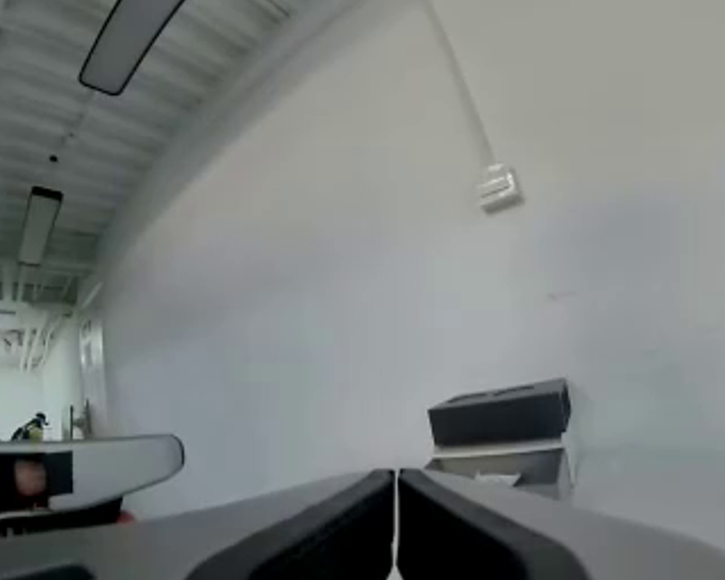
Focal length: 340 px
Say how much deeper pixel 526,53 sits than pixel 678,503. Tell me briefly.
Looks like 26.2 cm.
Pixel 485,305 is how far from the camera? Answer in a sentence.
Pixel 485,305 sits about 70.8 cm away.
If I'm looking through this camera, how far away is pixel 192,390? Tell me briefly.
Approximately 146.5 cm.
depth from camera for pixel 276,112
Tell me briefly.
126.6 cm or so.
